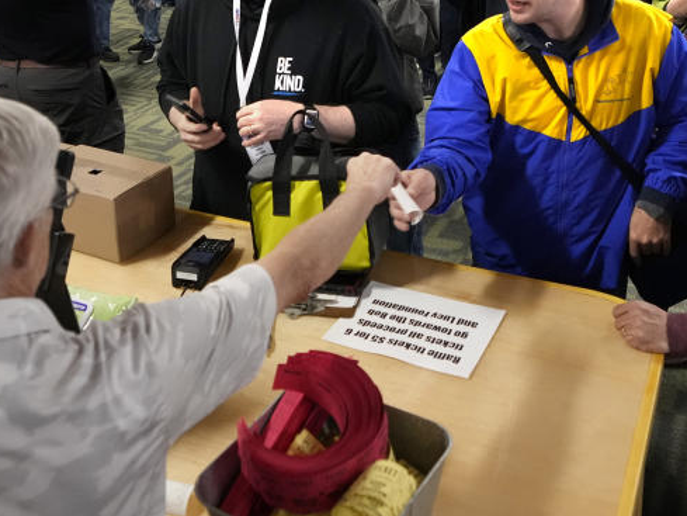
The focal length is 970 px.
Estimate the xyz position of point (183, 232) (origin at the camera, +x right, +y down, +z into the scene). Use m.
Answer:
(-0.39, -0.06, 2.39)

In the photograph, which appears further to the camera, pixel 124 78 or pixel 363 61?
pixel 124 78

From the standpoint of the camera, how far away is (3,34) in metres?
3.09

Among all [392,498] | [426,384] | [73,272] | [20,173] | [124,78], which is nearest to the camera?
[20,173]

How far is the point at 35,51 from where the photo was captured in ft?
10.1

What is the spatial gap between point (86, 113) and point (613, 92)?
5.96ft

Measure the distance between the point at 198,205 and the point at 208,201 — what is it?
46mm

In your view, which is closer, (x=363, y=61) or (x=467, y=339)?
(x=467, y=339)

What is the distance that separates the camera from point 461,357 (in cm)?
187

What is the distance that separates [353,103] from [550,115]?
492 mm

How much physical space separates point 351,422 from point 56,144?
21.9 inches

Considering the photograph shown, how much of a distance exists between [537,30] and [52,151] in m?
1.38

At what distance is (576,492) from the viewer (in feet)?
5.07

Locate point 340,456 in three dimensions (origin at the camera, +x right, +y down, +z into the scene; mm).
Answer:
(-4, 259, 1294)

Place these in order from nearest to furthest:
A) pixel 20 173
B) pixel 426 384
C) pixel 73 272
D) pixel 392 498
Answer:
pixel 20 173 < pixel 392 498 < pixel 426 384 < pixel 73 272

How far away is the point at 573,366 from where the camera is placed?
1848mm

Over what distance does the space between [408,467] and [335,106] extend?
1178 mm

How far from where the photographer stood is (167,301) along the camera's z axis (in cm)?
118

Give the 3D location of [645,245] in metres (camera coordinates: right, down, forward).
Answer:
(0.68, -0.03, 2.18)

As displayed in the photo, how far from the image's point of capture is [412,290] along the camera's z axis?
211 cm

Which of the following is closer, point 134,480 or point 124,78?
point 134,480

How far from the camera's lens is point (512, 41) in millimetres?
2175

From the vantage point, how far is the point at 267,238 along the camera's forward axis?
2.03m
